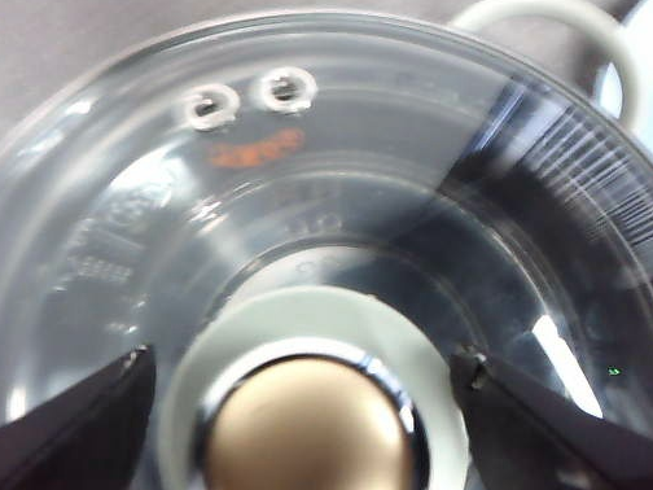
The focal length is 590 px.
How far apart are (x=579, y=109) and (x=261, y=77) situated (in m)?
0.10

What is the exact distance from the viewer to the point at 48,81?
0.34 meters

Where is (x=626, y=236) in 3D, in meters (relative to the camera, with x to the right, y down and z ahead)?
(0.092, -0.003, 0.184)

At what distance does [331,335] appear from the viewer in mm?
123

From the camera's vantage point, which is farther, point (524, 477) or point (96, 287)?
point (96, 287)

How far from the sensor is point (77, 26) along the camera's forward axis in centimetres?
34.1

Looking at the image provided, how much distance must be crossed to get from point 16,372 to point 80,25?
0.23m

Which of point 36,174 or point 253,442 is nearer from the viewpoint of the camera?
point 253,442

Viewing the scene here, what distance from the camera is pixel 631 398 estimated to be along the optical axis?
0.624 feet

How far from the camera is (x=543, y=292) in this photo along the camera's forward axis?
0.680ft

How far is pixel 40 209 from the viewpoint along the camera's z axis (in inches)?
7.30

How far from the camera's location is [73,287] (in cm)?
19.6

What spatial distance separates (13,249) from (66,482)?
0.382ft

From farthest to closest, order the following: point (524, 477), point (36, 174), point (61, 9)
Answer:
point (61, 9), point (36, 174), point (524, 477)

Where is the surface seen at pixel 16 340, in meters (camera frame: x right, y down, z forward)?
(-0.100, 0.031, 0.187)

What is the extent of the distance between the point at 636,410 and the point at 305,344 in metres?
0.13

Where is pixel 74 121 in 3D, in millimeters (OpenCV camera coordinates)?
(-79, -39, 182)

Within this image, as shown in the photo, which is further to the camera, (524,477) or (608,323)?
(608,323)

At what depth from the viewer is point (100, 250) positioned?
0.20 m

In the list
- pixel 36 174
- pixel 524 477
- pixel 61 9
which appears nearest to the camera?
pixel 524 477

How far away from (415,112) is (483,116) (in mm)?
22

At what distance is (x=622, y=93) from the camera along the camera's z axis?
0.665 feet

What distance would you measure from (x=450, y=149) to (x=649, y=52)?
7.08 inches
